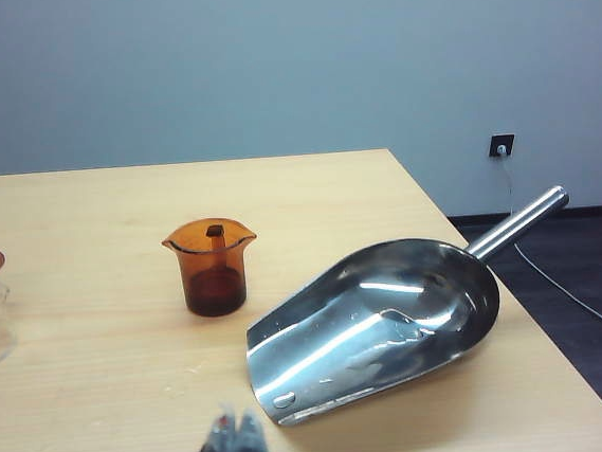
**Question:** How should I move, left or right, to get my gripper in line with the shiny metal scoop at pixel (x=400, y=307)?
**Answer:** right

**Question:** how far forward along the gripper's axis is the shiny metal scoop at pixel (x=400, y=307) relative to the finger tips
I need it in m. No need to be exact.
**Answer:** approximately 0.21 meters

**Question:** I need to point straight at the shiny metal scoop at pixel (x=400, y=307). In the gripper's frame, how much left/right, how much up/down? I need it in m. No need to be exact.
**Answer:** 0.09 meters right, 0.14 meters down

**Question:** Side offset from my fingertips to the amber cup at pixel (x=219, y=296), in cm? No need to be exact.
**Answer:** 5 centimeters left

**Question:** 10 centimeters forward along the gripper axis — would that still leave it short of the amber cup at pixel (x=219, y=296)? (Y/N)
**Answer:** Y

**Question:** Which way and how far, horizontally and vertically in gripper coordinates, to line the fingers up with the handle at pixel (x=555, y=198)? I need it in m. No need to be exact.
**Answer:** 0.21 meters right, 0.09 meters down

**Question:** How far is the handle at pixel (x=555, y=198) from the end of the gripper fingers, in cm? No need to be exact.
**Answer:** approximately 36 centimeters

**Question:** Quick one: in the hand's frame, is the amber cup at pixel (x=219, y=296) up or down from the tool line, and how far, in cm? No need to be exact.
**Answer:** 15 centimeters down

